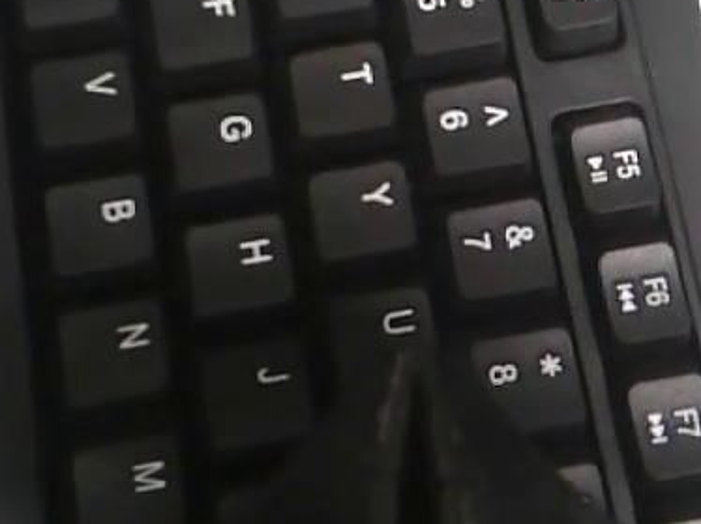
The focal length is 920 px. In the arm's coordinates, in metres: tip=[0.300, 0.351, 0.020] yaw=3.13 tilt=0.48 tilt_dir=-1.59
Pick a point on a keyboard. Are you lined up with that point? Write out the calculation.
Keyboard: at (285, 90)
Spot straight below the gripper: (412, 453)
Error right in the image ≈ -0.021 m
Error up in the image ≈ 0.052 m
Image right, in the arm's axes = (cos(yaw), sin(yaw)) = (cos(3.13), sin(3.13)) = (-1.000, 0.012)
Image up, in the arm's axes = (-sin(yaw), cos(yaw)) = (-0.012, -1.000)
Move = error right × image right + error up × image up = -0.021 × (-1.000, 0.012) + 0.052 × (-0.012, -1.000) = (0.020, -0.052) m
New position = tip + move = (0.300, 0.351) + (0.020, -0.052) = (0.320, 0.299) m
Distance to move = √(0.020² + (-0.052)²) = 0.056 m
Lined up (within 0.02 m)? 0.056 ≥ 0.02, so no
